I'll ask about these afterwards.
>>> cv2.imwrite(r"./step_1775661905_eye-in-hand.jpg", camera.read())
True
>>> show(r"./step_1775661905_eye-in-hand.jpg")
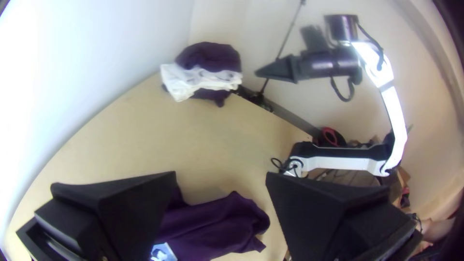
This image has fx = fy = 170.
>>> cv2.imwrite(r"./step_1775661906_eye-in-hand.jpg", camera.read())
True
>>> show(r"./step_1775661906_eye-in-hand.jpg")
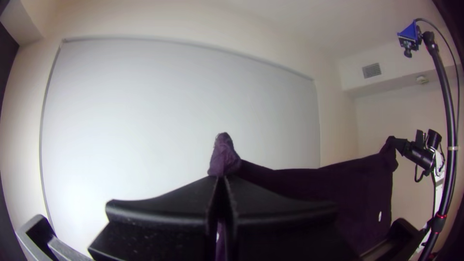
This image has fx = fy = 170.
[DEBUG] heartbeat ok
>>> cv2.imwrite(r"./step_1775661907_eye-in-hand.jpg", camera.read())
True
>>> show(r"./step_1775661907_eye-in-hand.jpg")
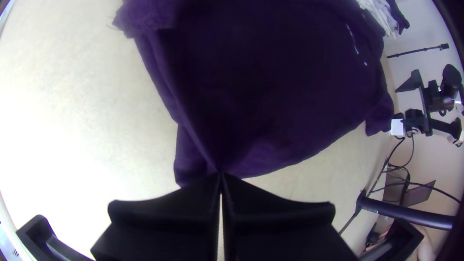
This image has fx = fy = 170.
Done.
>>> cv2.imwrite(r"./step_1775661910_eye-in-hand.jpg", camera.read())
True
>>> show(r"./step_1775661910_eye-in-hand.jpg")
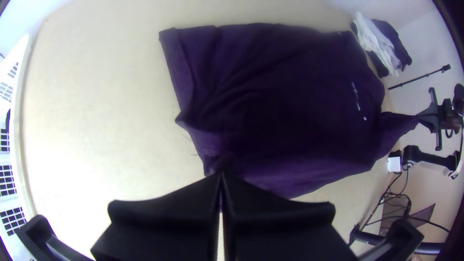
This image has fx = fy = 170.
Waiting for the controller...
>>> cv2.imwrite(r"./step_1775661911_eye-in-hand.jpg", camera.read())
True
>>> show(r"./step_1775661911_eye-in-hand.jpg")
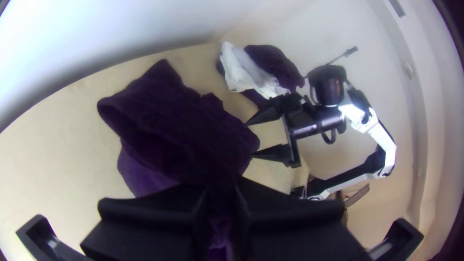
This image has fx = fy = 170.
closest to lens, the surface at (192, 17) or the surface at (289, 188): The surface at (192, 17).
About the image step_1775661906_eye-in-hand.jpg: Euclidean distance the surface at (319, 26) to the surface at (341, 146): 1093 millimetres.
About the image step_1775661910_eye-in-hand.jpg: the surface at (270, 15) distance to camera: 276 millimetres.
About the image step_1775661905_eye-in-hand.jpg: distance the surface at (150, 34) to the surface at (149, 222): 812 millimetres.
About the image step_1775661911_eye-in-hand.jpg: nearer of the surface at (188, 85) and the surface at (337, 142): The surface at (188, 85).
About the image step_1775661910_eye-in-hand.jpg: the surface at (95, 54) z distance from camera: 177 millimetres.
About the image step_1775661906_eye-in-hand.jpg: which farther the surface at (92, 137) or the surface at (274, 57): The surface at (274, 57).
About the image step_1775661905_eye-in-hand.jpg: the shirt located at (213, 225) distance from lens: 321 millimetres.
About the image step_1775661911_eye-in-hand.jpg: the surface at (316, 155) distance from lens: 2008 millimetres.
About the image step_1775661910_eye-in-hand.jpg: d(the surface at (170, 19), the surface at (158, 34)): 37 millimetres.
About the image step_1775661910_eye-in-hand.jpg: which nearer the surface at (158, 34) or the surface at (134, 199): The surface at (134, 199).
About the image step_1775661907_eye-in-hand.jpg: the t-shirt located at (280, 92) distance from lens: 170 millimetres.
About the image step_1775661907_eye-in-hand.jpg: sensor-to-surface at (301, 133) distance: 173 millimetres.
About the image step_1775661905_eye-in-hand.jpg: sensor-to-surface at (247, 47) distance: 1703 millimetres.
